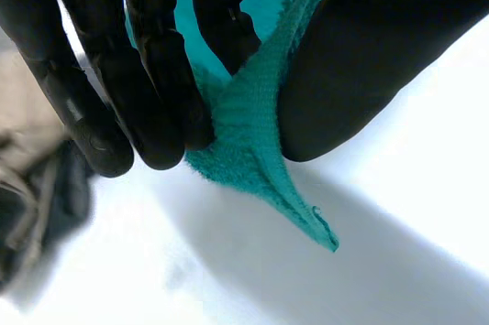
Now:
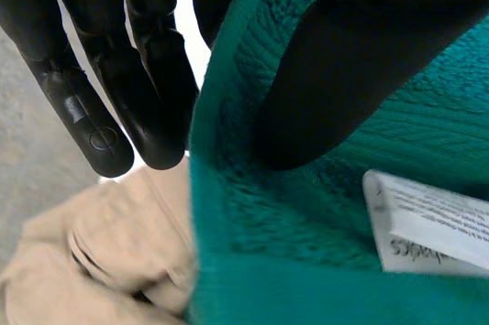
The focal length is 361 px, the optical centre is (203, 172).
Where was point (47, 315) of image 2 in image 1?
out of view
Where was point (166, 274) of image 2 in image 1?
[9, 132]
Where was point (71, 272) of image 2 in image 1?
out of view
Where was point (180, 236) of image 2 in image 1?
[30, 107]
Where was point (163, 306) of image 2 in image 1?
[7, 163]
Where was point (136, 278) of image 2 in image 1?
out of view
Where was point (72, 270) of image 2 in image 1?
out of view
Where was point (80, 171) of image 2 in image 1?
out of view
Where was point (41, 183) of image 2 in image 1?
out of view
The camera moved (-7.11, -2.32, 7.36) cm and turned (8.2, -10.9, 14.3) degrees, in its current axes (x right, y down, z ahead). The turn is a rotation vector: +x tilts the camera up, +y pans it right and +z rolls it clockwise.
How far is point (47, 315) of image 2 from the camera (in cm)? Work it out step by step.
Same point in image 1: out of view, so can't triangulate
Estimated depth ≈ 32.2 cm
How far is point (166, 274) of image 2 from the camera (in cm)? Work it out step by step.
Same point in image 1: (9, 132)
Lens distortion: small
Corrected for the turn = (9, 132) rotated by (-8.2, 10.9, -14.3) degrees = (92, 222)
Shift in x = 92 - 166 = -74 px
Pixels from centre = 92 - 203 = -111 px
Depth = (focal length · move right - pixels from centre · move ahead) / shift = (361 · (-7.11) - (-111) · 7.36) / (-74) = (-2566.71 - (-816.96)) / (-74) = -1749.75 / (-74) = 23.6 cm
